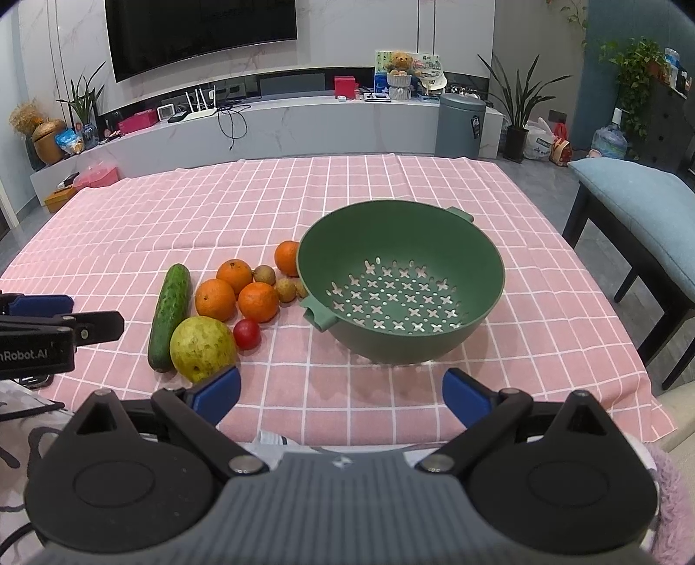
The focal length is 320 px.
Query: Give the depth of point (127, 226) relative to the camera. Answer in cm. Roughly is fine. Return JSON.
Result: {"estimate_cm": 52}
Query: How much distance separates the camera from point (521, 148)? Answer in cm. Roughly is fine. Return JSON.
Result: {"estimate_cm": 172}
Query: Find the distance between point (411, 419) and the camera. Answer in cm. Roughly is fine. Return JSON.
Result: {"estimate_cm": 26}
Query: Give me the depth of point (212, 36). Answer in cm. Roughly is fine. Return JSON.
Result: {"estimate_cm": 132}
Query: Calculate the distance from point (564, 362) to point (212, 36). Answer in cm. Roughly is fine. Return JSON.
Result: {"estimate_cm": 212}
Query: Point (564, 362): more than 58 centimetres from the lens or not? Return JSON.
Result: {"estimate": false}
